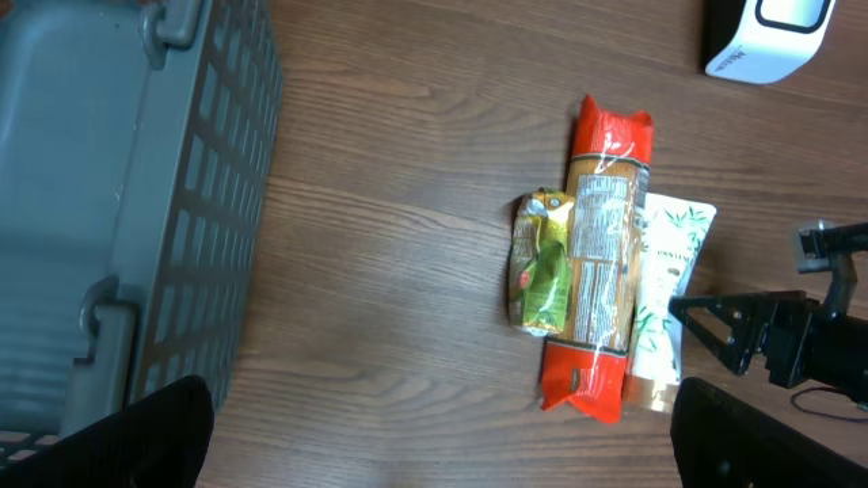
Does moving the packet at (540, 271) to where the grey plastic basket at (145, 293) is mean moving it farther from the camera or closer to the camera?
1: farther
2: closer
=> 2
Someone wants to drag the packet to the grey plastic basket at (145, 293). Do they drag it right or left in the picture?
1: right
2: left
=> 2
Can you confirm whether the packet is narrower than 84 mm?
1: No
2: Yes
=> 2
